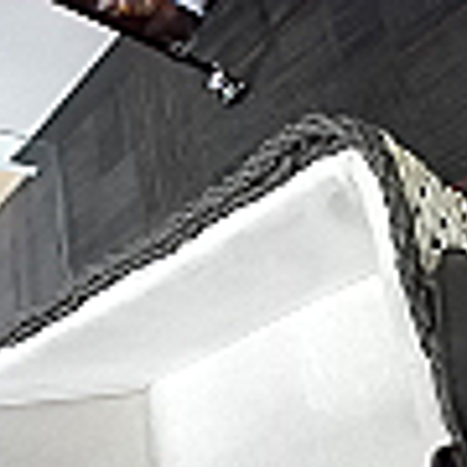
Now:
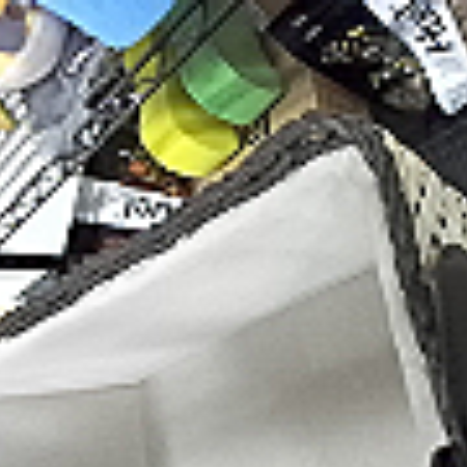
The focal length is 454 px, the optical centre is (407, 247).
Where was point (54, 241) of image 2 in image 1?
hidden
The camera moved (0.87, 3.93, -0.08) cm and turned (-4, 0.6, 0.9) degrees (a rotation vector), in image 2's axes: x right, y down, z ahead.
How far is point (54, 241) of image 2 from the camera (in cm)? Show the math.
Match in image 1: hidden, so can't triangulate
Depth ≈ 62.2 cm
